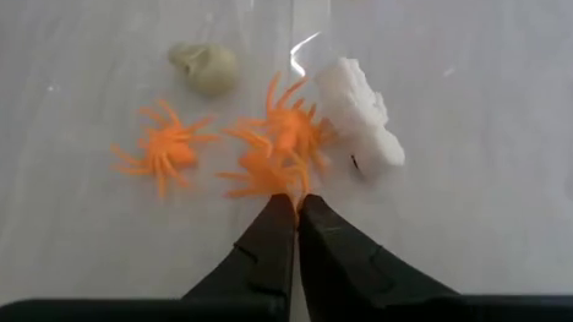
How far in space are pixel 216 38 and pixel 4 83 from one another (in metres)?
0.084

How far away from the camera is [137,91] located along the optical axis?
0.451 feet

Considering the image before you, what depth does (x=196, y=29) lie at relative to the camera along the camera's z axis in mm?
147

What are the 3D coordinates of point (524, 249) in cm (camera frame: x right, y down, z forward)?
(6.1, 2.2, 10.5)

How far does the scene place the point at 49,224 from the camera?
0.120m

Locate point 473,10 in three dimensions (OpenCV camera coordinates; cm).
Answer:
(6.4, -5.2, 13.8)

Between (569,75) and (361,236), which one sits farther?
(569,75)

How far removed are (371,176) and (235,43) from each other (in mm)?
69

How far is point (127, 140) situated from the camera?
13.0 centimetres

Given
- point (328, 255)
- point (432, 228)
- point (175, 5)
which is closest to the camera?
point (328, 255)

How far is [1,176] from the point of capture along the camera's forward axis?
0.422 feet

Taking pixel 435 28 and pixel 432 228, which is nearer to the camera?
pixel 432 228

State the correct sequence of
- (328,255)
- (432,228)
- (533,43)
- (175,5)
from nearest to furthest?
(328,255) < (432,228) < (533,43) < (175,5)

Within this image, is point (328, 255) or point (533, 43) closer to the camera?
point (328, 255)

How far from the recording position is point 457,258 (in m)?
0.105

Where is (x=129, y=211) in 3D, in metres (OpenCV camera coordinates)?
(-0.048, 0.015, 0.119)

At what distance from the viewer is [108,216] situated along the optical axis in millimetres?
119

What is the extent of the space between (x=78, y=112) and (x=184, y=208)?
0.056 metres

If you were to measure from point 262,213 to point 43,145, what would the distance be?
9.0 cm

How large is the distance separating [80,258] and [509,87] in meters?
0.139

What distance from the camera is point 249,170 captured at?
120 mm

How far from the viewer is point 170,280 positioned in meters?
0.110

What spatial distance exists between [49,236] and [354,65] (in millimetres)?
104
